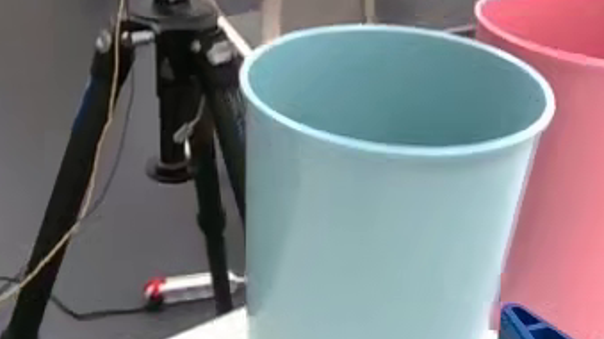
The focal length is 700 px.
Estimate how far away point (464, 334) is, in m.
0.380
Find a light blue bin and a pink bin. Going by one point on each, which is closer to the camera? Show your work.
Light blue bin: pixel (389, 245), depth: about 33.3 cm
Pink bin: pixel (597, 159), depth: about 42.7 cm
Depths: 33.3 < 42.7
Closer: light blue bin
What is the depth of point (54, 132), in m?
2.564
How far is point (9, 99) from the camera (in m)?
2.815
